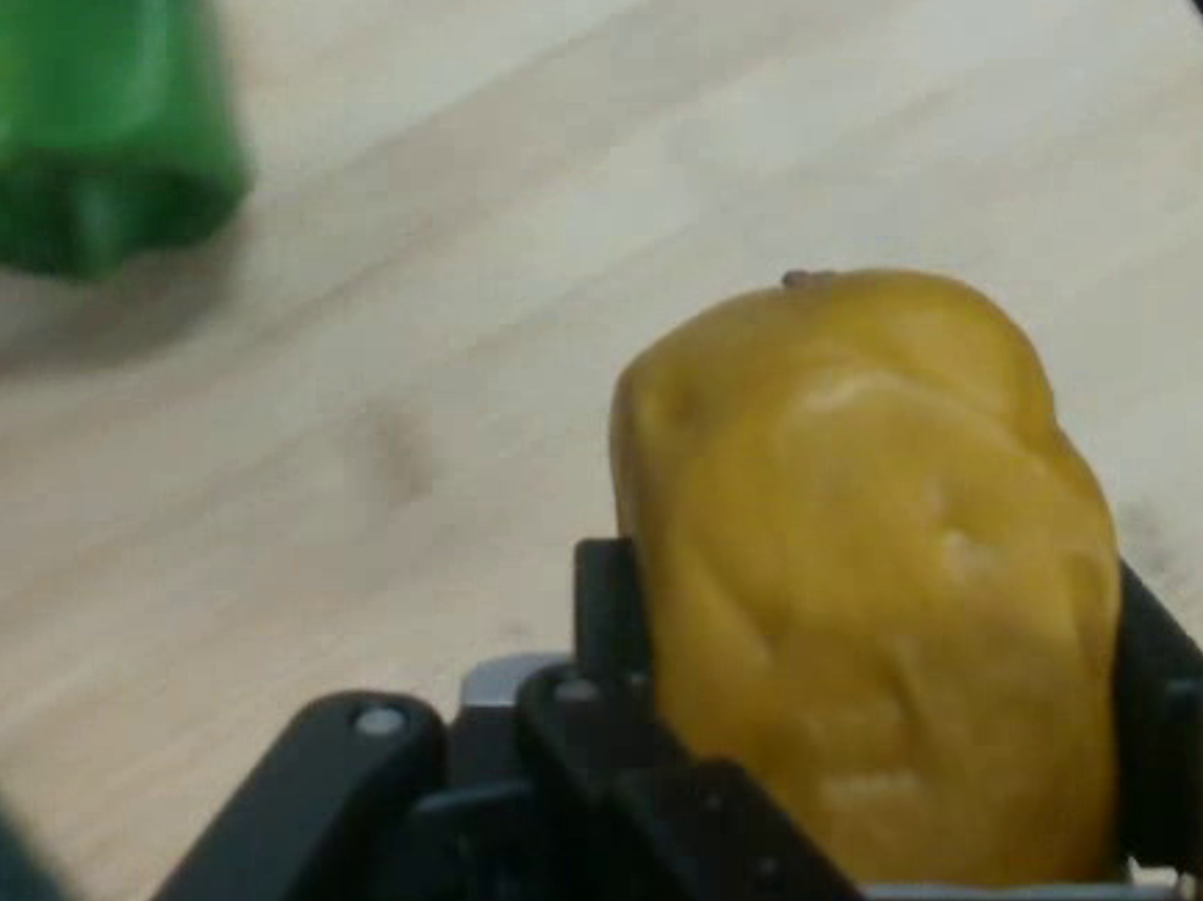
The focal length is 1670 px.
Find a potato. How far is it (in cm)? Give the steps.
Position in the image: (874, 578)
Opposite edges: (644, 601), (1117, 564)
Apparent size = sqrt((1117 - 644)**2 + (601 - 564)**2) = 474 px
Real size ~ 4.3 cm
Distance = focal length * real size / apparent size = 1670 * 4.3 / 474 = 15.1 cm
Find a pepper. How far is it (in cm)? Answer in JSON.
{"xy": [48, 37], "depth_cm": 30.3}
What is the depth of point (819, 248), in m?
0.358
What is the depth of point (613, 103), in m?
0.364
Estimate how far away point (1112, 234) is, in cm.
36.1
